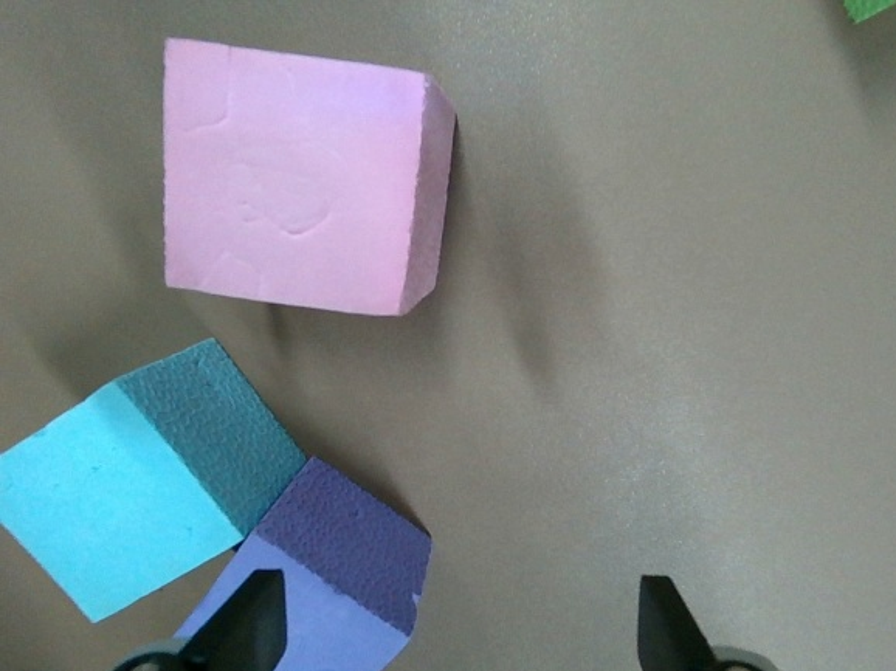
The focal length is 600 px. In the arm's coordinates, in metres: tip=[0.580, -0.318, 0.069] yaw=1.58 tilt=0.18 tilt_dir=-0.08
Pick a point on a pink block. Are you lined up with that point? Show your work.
Pink block: at (303, 194)
Where the gripper would land: (477, 485)
Offset right in the image ≈ -0.038 m
Offset up in the image ≈ 0.108 m
Image right, in the arm's axes = (cos(yaw), sin(yaw)) = (cos(1.58), sin(1.58)) = (-0.009, 1.000)
Image up, in the arm's axes = (-sin(yaw), cos(yaw)) = (-1.000, -0.009)
Move = offset right × image right + offset up × image up = -0.038 × (-0.009, 1.000) + 0.108 × (-1.000, -0.009) = (-0.108, -0.039) m
New position = tip + move = (0.580, -0.318) + (-0.108, -0.039) = (0.472, -0.357) m
Length of the move = √((-0.108)² + (-0.039)²) = 0.115 m
Lined up (within 0.02 m)? 0.115 ≥ 0.02, so no
